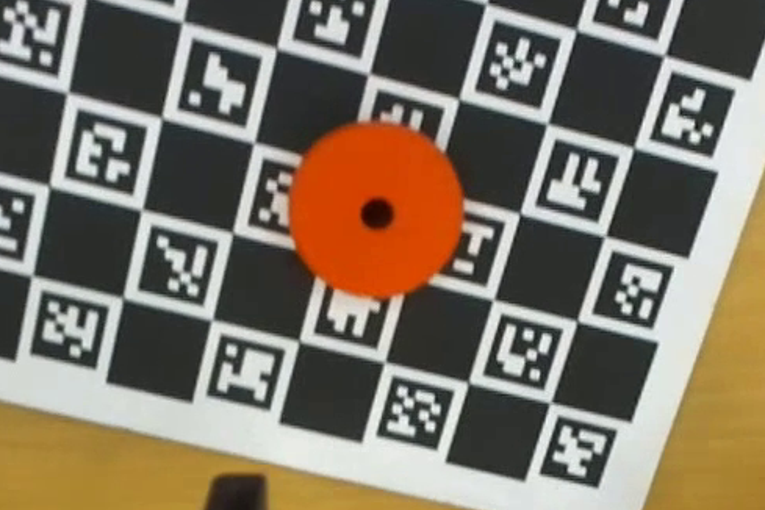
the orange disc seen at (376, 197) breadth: 3.6cm.
